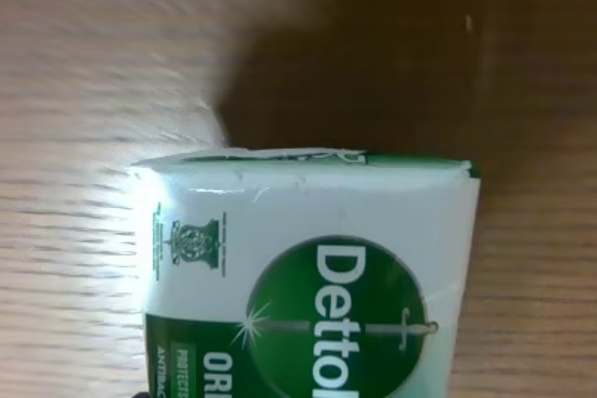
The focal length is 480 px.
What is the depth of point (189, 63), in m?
0.10
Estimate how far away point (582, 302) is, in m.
0.12
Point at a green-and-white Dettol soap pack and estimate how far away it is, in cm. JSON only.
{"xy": [305, 256], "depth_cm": 6.7}
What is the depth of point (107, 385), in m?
0.15
